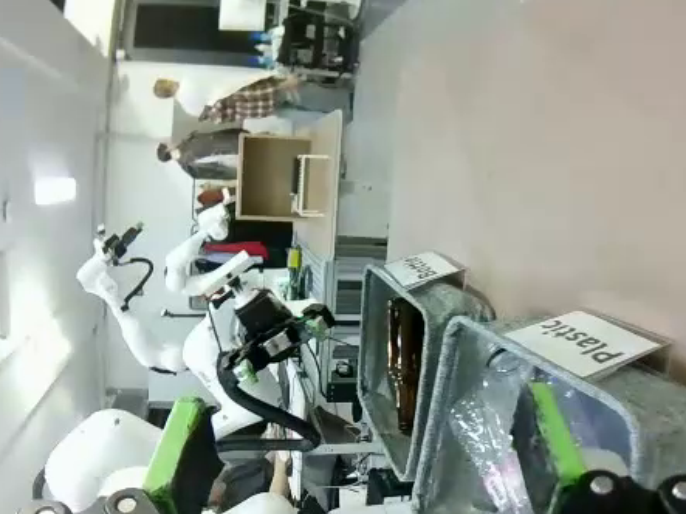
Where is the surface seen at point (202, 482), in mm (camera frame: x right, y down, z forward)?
(-34, 55, 126)

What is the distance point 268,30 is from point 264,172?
9.350 ft

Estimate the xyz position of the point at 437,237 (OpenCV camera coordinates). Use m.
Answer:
(0.131, -0.027, 0.775)

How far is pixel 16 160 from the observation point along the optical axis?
3.546 meters

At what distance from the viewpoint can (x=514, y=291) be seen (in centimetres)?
56.4

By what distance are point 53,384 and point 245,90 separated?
287.3cm

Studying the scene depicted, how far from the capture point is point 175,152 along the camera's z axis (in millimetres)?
4596

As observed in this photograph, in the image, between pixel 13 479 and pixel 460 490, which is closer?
pixel 460 490

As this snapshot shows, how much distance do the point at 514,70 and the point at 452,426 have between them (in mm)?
371

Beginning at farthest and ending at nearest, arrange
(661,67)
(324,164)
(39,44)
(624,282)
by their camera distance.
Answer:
1. (39,44)
2. (324,164)
3. (624,282)
4. (661,67)

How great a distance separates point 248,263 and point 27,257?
3711 mm

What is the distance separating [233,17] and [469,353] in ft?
15.571

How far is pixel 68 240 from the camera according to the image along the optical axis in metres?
4.524

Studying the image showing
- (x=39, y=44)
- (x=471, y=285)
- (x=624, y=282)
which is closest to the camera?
(x=624, y=282)

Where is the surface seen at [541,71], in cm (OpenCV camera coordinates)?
(19.5, -18.2, 51.2)

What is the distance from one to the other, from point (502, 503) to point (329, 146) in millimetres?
1832

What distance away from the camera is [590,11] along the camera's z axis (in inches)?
16.72

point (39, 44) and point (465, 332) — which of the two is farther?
point (39, 44)

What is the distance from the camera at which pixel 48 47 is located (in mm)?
3958

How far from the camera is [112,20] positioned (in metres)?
4.895

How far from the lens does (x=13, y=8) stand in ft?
10.706

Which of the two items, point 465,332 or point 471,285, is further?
point 471,285

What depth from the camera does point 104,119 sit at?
5155mm
